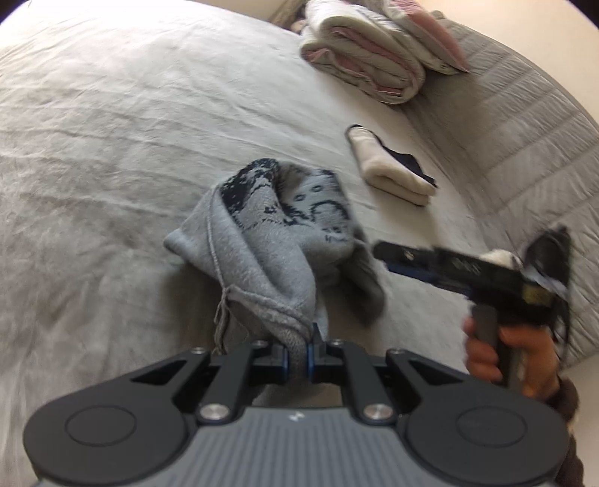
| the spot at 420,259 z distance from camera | 20.8 centimeters |
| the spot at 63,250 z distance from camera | 19.1 centimeters |
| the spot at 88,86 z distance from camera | 29.2 centimeters |
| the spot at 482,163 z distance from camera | 76.9 centimeters |
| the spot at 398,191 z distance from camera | 54.9 centimeters |
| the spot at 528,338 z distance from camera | 16.7 centimeters |
